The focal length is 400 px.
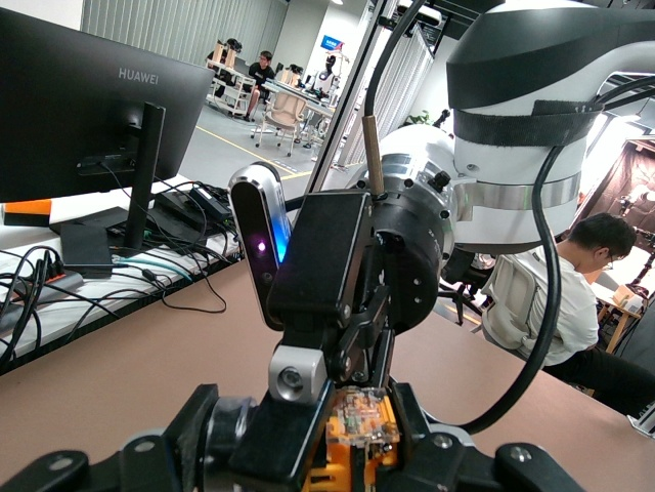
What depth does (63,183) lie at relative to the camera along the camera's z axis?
800 millimetres

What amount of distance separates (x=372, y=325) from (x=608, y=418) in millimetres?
1290

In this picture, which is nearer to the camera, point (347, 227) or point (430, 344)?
point (347, 227)

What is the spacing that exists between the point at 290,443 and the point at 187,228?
3.406 ft

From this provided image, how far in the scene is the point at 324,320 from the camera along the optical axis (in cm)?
13.4

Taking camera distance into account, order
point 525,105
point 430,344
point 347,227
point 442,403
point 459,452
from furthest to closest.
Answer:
point 430,344 > point 442,403 > point 525,105 > point 347,227 > point 459,452

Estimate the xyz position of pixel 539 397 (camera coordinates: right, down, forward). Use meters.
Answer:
(0.564, 0.395, 1.061)

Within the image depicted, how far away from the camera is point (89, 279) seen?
0.779 m

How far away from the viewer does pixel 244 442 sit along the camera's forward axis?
12.1 cm

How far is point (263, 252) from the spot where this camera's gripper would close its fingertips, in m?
0.076

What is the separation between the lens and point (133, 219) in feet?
2.973

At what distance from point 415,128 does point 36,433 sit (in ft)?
1.872

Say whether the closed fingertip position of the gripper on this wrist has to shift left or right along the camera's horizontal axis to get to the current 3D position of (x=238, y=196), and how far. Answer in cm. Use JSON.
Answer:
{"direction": "left", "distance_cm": 3.5}

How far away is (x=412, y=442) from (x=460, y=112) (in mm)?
197

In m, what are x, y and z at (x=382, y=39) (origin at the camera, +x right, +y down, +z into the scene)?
(0.148, -0.605, 1.131)

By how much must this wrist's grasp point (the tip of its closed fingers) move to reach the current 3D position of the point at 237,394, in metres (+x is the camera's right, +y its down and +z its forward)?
(-0.148, 0.182, 0.509)

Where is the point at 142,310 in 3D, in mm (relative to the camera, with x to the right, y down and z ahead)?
(-363, 115, 763)

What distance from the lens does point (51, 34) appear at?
628 millimetres

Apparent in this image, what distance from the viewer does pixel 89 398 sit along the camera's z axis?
559 millimetres

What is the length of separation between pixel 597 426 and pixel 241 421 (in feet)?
4.067

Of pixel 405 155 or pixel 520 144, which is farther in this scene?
pixel 405 155

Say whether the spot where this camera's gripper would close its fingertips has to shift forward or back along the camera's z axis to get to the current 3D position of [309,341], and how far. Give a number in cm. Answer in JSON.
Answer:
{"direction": "back", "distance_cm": 3.0}

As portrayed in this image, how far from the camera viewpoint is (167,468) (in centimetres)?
9.7

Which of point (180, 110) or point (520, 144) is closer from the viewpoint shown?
point (520, 144)

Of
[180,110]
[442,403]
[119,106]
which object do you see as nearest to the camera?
[119,106]

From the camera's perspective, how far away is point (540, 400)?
105.2 cm

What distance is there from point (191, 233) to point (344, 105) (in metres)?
0.578
